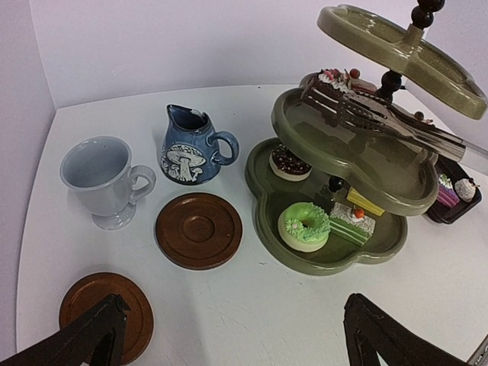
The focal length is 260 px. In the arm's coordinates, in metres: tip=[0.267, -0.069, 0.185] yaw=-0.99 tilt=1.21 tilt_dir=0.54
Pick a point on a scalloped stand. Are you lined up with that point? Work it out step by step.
Scalloped stand: at (358, 171)
Spot straight below the gripper: (214, 352)
Error right in the image: about 0.121 m
Error up in the image: about 0.136 m
Image right, in the arm's axes = (cos(yaw), sin(yaw)) = (cos(-0.99), sin(-0.99)) = (0.549, -0.836)
Image up, in the arm's axes = (-sin(yaw), cos(yaw)) = (0.836, 0.549)
Move = error right * image right + error up * image up = 0.121 * (0.549, -0.836) + 0.136 * (0.836, 0.549) = (0.180, -0.026) m
New position = tip + move = (0.267, -0.069) + (0.180, -0.026) = (0.447, -0.095) m
Distance to move = sqrt(0.180^2 + (-0.026)^2) = 0.182 m
Lined up (within 0.02 m)? 0.182 >= 0.02, so no
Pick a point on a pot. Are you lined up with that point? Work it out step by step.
Pot: at (187, 149)
Spot straight below the gripper: (214, 352)
Error right in the image: about -0.052 m
Error up in the image: about 0.238 m
Image right, in the arm's axes = (cos(yaw), sin(yaw)) = (cos(-0.99), sin(-0.99)) = (0.549, -0.836)
Image up, in the arm's axes = (-sin(yaw), cos(yaw)) = (0.836, 0.549)
Move = error right * image right + error up * image up = -0.052 * (0.549, -0.836) + 0.238 * (0.836, 0.549) = (0.170, 0.174) m
New position = tip + move = (0.267, -0.069) + (0.170, 0.174) = (0.437, 0.105) m
Distance to move = sqrt(0.170^2 + 0.174^2) = 0.243 m
Lined up (within 0.02 m)? 0.243 >= 0.02, so no
